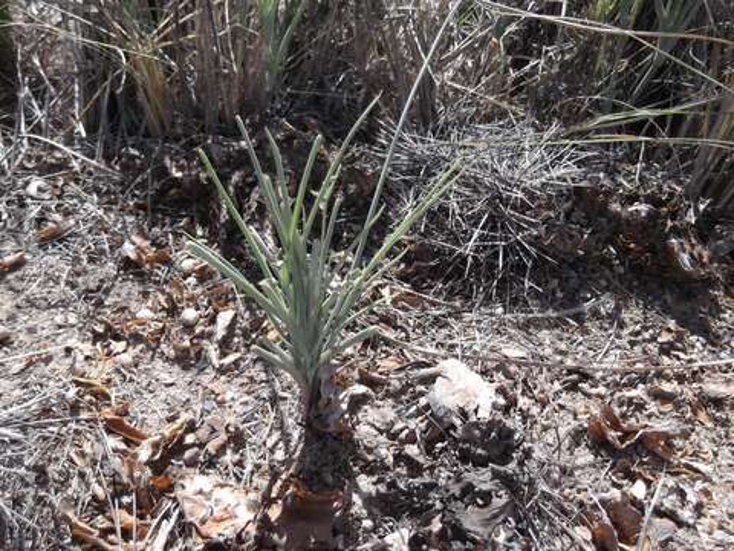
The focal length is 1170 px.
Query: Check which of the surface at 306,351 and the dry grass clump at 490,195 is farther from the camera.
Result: the dry grass clump at 490,195
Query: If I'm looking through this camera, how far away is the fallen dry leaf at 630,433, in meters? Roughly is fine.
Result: 0.89 m
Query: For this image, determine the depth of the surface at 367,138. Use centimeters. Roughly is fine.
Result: 106 cm
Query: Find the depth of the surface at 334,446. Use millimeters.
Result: 847 mm
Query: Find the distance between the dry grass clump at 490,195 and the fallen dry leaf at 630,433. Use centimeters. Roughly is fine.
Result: 23 cm
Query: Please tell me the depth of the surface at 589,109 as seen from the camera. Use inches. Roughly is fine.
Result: 42 in
